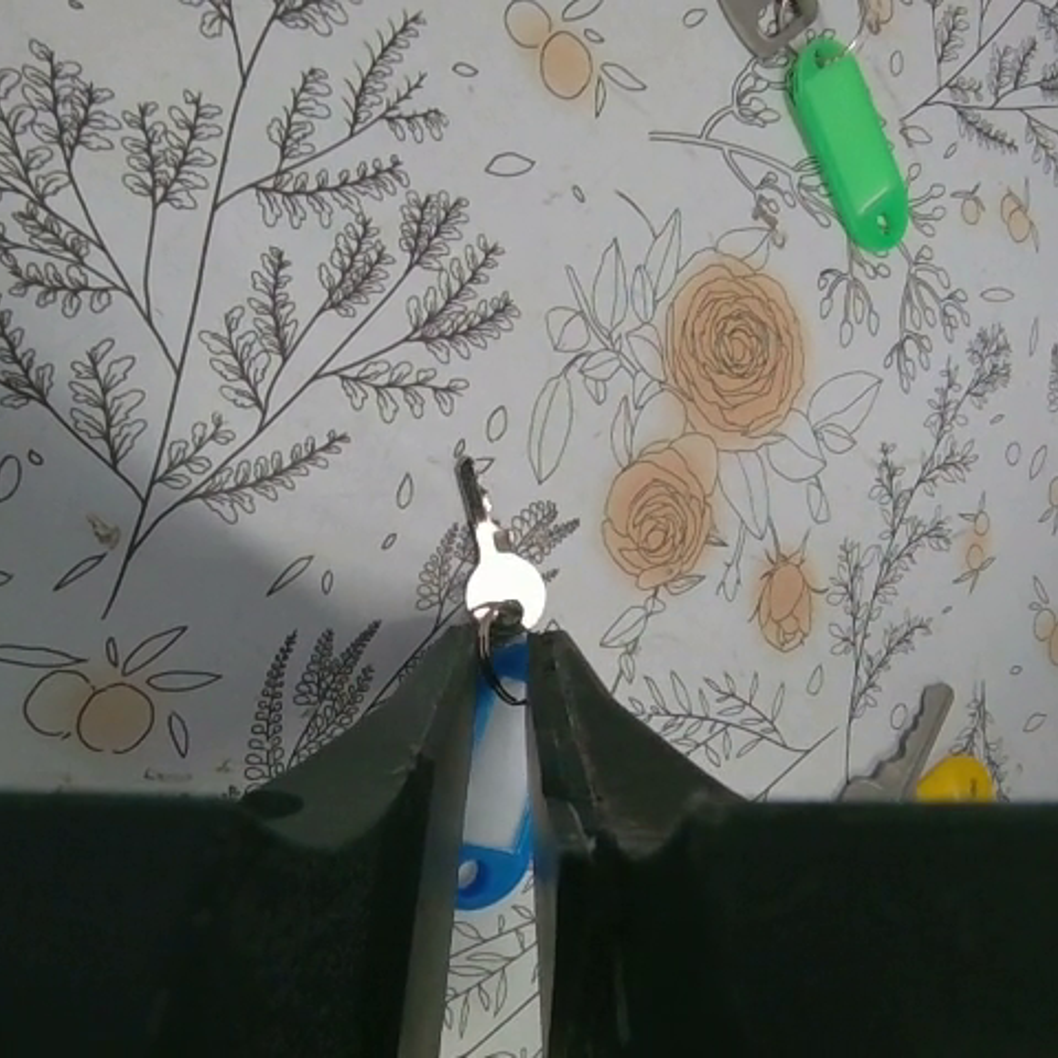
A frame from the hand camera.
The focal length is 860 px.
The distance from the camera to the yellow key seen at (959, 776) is twenty-two centimetres.
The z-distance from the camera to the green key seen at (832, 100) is nineteen centimetres.
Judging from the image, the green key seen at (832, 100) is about five centimetres long.
